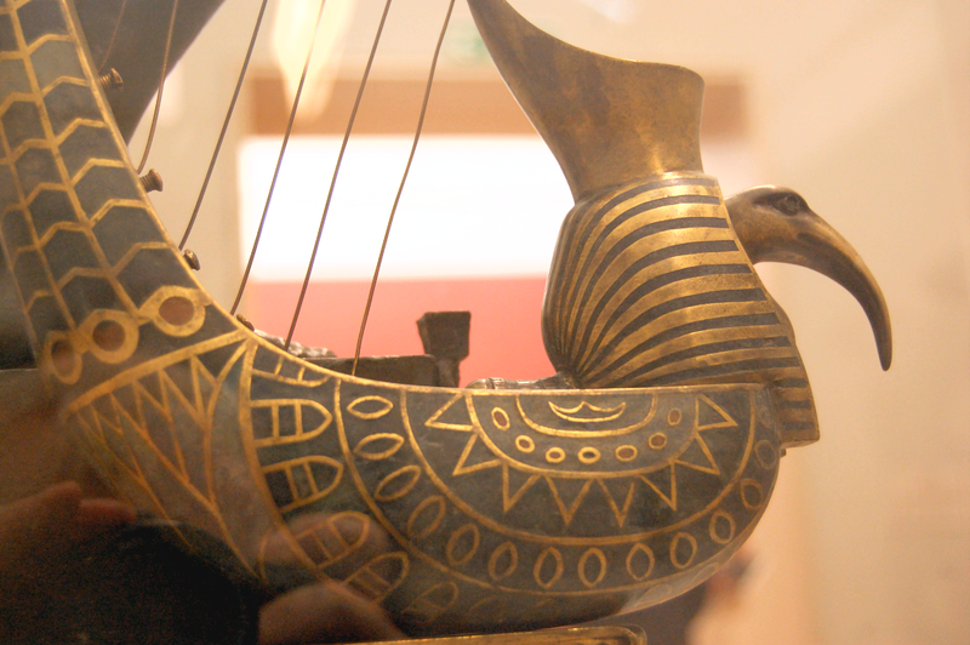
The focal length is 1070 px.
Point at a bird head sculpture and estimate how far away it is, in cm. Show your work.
Pixel: (808, 249)
Endpoints: (737, 193), (890, 329)
Size in pixels = √((890 - 737)² + (329 - 193)²) = 205 px
Actual size ≈ 3.7 cm
Distance = focal length · actual size / size in pixels = 1070 · 3.7 / 205 = 19.3 cm
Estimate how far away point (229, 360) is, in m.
0.144
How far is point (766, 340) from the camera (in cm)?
17.1
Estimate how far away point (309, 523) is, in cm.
14.3
